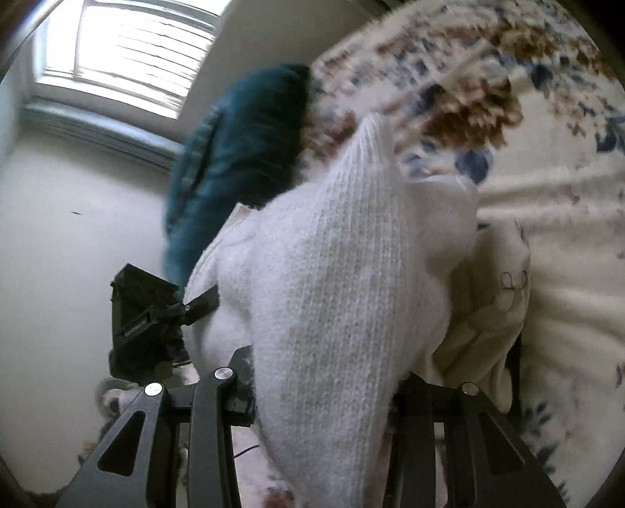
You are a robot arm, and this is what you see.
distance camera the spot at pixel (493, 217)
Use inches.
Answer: ~5.5 inches.
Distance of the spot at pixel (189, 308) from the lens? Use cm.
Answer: ~16.6 centimeters.
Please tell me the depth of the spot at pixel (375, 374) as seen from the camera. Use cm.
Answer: ~6.4 centimeters.
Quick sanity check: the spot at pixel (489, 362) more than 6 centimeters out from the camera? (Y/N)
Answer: Y.
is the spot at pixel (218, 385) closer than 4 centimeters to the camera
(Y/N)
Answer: N.
